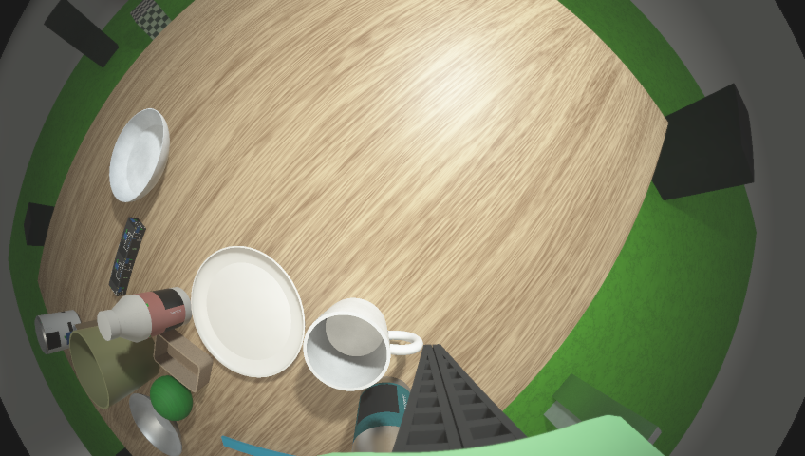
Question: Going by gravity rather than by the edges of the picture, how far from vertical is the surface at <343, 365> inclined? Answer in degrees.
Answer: 2

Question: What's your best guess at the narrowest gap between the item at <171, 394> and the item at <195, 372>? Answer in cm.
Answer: 0.9

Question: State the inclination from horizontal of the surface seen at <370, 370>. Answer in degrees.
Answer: 88

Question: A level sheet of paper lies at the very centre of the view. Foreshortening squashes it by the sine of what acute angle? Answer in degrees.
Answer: 85

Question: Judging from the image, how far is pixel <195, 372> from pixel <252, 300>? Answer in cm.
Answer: 16.1

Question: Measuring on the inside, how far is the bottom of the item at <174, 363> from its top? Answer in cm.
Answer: 3.0

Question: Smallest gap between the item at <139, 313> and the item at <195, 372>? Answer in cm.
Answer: 1.2

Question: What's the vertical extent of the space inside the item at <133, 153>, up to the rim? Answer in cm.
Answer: 2.9

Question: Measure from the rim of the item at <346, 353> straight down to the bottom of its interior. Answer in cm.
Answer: 7.0

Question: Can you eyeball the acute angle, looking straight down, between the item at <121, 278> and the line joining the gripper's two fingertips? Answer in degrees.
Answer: 58

